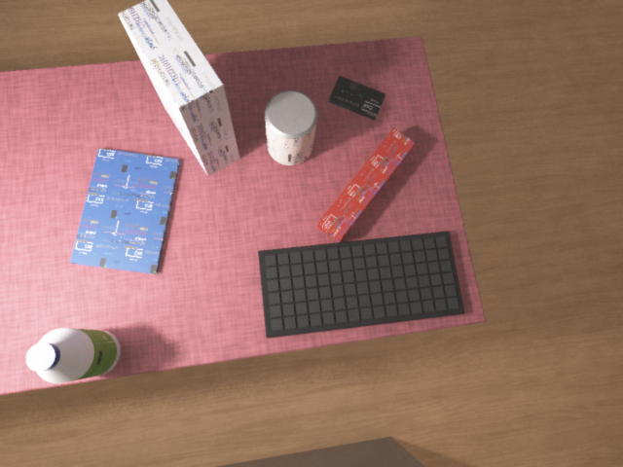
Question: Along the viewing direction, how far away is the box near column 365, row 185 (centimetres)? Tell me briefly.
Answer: Maybe 69.4cm.

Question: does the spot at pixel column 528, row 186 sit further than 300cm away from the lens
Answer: nope

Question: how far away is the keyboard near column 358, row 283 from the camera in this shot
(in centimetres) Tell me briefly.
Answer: Approximately 68.0cm.

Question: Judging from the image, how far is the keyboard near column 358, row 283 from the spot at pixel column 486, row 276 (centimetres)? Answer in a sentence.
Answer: They're about 114.8cm apart.

